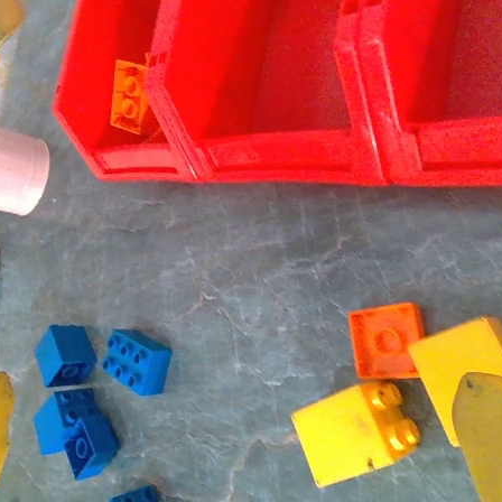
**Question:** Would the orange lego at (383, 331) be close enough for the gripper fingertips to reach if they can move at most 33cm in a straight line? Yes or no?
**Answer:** Yes

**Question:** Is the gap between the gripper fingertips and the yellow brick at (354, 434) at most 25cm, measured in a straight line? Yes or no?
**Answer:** Yes

